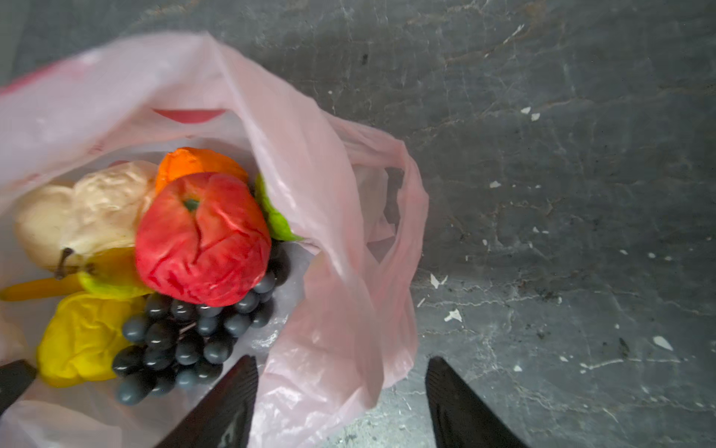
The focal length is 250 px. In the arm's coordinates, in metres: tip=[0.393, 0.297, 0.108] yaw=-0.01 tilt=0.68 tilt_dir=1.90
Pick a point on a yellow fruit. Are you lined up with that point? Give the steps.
Yellow fruit: at (108, 276)
Where the gripper would land if lowered straight down: (373, 318)
Offset right in the image ≈ -0.166 m
Offset up in the image ≈ 0.030 m
Image right, in the arm's axes = (cos(yaw), sin(yaw)) = (cos(-0.01), sin(-0.01)) = (1.000, -0.010)
Image up, in the arm's axes = (-sin(yaw), cos(yaw)) = (0.010, 1.000)
Move = offset right · image right + offset up · image up = -0.166 · (1.000, -0.010) + 0.030 · (0.010, 1.000) = (-0.166, 0.032) m
Target = tip + move = (0.393, 0.297) + (-0.166, 0.032) = (0.227, 0.329) m
Distance to move = √((-0.166)² + 0.032²) = 0.169 m
Lined up (within 0.02 m)? 0.169 ≥ 0.02, so no
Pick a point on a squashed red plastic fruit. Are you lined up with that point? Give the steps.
Squashed red plastic fruit: at (202, 251)
Where the gripper would land if lowered straight down: (373, 318)
Offset right in the image ≈ -0.075 m
Offset up in the image ≈ 0.043 m
Image right, in the arm's axes = (cos(yaw), sin(yaw)) = (cos(-0.01), sin(-0.01)) = (1.000, -0.010)
Image up, in the arm's axes = (-sin(yaw), cos(yaw)) = (0.010, 1.000)
Move = offset right · image right + offset up · image up = -0.075 · (1.000, -0.010) + 0.043 · (0.010, 1.000) = (-0.075, 0.044) m
Target = tip + move = (0.393, 0.297) + (-0.075, 0.044) = (0.318, 0.341) m
Distance to move = √((-0.075)² + 0.044²) = 0.087 m
Lined up (within 0.02 m)? 0.087 ≥ 0.02, so no
